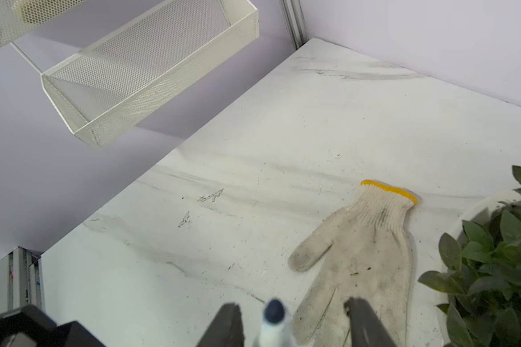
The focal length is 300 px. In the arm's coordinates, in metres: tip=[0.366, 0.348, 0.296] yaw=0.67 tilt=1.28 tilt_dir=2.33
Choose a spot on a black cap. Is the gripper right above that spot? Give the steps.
Black cap: pixel (273, 313)
Going straight down, the gripper lands at: (287, 315)
Gap right in the image ≈ 0.004 m
Gap up in the image ≈ -0.008 m
Image right, in the arm's axes = (cos(yaw), sin(yaw)) = (cos(0.67), sin(0.67)) = (0.784, 0.621)
Image up, in the arm's axes = (-sin(yaw), cos(yaw)) = (-0.621, 0.784)
Move = gap right × image right + gap up × image up = 0.004 × (0.784, 0.621) + (-0.008) × (-0.621, 0.784) = (0.008, -0.004) m
Target = tip + move = (0.366, 0.348) + (0.008, -0.004) = (0.374, 0.344) m
Length of the move = √(0.008² + (-0.004)²) = 0.009 m
Lined up (within 0.02 m)? 0.009 < 0.02, so yes
